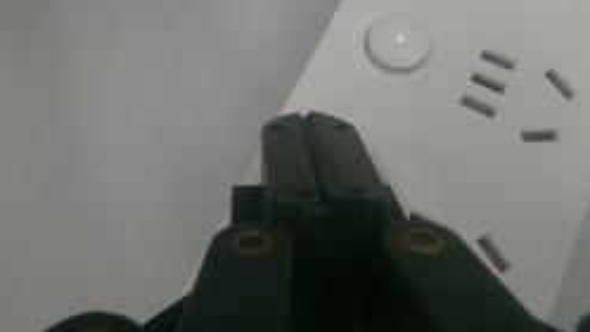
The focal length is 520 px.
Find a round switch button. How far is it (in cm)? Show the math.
Location: (396, 43)
Endpoints: (363, 42), (430, 42)
Apparent span = 430 − 363 = 67 px
Actual span ≈ 1.5 cm
Distance from the camera = focal length × actual span ÷ apparent span = 520 × 1.5 ÷ 67 = 11.6 cm
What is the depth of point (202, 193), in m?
0.146
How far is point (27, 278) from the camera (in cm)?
14.1
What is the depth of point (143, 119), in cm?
15.4
